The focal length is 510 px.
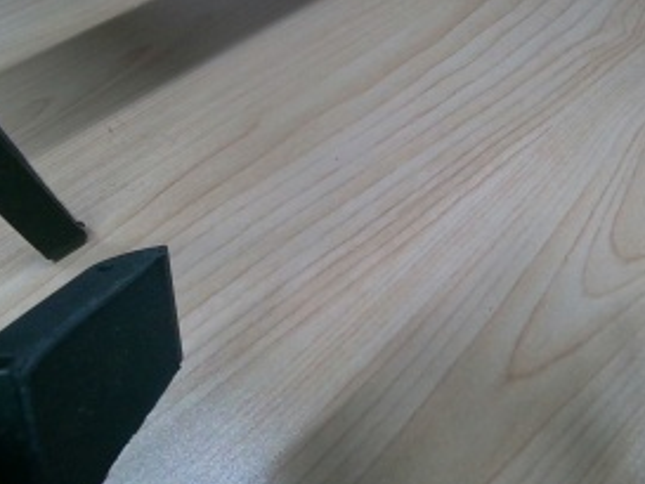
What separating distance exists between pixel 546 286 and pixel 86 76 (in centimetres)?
28.0

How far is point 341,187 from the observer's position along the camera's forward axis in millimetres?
230

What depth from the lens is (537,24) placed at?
0.930 ft

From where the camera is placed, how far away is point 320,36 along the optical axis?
0.304 meters

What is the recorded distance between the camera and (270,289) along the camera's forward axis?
0.668ft

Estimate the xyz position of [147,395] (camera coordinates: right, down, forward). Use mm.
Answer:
(-28, 25, 86)

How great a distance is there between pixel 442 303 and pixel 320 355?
0.049 metres

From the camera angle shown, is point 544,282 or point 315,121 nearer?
point 544,282

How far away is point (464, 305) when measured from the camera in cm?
18.6

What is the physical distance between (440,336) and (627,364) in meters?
0.063

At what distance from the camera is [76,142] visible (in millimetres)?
276

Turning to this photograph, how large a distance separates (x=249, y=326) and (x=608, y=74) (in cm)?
21.7

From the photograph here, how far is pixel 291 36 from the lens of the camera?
1.012ft

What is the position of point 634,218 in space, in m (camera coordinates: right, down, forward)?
(0.127, -0.010, 0.196)

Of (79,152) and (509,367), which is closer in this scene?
(509,367)

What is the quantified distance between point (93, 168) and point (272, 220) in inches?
4.00

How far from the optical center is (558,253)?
0.631 ft

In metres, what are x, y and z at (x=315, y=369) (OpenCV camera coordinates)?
(-0.002, 0.045, 0.181)

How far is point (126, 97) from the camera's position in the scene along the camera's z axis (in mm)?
294

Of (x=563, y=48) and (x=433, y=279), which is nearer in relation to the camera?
(x=433, y=279)

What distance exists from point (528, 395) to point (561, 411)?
11 mm
